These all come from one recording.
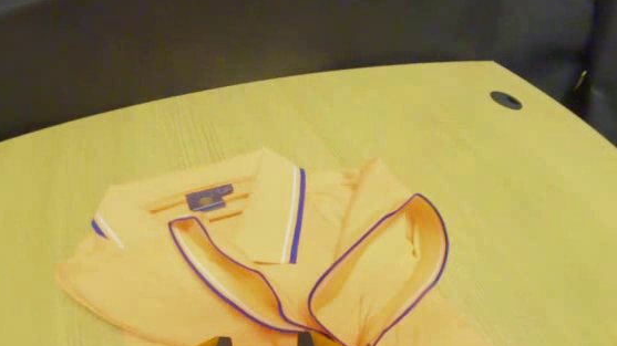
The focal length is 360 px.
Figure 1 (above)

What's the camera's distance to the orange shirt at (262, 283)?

23.7 cm

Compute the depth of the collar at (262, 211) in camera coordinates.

30.2 cm

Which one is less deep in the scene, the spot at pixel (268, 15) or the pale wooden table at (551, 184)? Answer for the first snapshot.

the pale wooden table at (551, 184)

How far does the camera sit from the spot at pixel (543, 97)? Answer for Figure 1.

53.9 cm

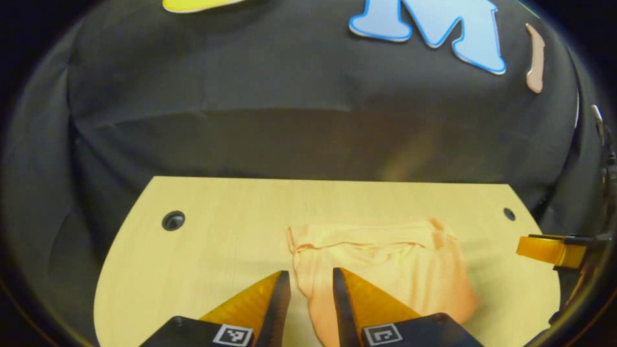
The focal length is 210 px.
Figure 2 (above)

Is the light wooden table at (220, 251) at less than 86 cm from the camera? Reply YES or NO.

YES

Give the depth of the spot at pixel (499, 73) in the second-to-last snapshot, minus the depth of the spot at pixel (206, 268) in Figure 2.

27.8 cm

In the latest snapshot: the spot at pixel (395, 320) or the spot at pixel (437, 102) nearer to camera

the spot at pixel (395, 320)

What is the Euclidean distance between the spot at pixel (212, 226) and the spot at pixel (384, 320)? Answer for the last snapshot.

41.6 cm

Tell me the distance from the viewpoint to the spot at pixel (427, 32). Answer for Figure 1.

55.8 cm

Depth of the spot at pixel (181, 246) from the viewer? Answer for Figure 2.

35.5 cm

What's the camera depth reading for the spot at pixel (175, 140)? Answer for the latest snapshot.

40.3 cm

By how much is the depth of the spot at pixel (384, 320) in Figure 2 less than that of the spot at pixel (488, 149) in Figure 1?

32.8 cm

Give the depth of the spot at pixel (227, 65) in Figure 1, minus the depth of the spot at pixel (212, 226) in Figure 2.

7.8 cm

